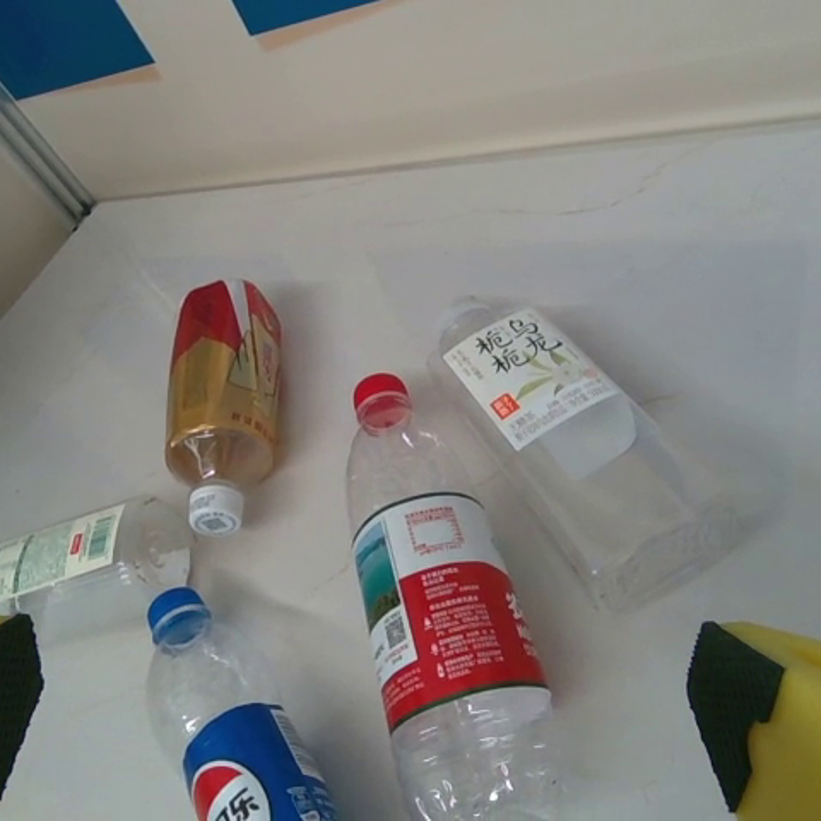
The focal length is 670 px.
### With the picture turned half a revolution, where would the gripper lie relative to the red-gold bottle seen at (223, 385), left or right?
left

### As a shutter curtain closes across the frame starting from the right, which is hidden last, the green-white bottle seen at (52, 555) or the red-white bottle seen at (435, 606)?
the green-white bottle

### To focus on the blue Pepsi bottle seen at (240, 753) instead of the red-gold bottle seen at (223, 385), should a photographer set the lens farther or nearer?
nearer

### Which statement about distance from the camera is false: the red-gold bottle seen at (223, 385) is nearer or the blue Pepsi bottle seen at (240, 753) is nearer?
the red-gold bottle is nearer

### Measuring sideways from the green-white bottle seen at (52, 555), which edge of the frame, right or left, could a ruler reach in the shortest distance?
left

